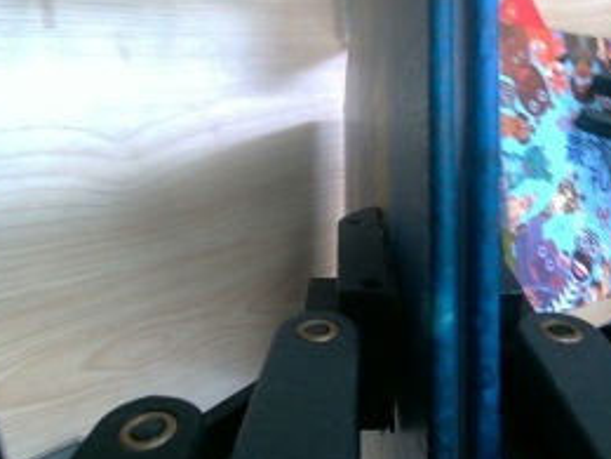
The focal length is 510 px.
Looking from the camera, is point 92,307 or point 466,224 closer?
point 466,224

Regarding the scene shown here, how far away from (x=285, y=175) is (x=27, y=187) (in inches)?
5.92

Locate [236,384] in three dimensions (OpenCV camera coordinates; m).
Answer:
(-0.044, 0.100, 0.330)

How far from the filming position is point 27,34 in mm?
290

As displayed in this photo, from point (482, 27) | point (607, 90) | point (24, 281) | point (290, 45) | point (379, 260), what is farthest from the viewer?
point (607, 90)

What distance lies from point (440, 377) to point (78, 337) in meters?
0.272

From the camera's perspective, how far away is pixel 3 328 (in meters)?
0.279

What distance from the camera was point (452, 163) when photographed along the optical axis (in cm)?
6.5

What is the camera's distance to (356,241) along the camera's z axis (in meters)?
0.104

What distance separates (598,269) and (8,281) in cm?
47.6

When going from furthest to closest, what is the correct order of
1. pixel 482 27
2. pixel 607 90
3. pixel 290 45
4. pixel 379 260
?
pixel 607 90, pixel 290 45, pixel 379 260, pixel 482 27

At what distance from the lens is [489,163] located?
63 millimetres

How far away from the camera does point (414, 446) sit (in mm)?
73

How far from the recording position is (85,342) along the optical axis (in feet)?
0.968

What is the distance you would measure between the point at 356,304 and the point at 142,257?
0.248m

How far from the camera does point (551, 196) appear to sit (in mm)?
441

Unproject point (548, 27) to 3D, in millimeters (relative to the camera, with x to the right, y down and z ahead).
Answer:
(237, -197, 481)

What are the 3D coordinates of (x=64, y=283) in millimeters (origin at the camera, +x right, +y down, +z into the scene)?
(-131, 30, 292)

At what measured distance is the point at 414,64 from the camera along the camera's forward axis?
0.247 feet

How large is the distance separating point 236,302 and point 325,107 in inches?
5.93

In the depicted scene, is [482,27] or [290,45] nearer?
[482,27]

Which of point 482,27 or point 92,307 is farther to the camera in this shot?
point 92,307
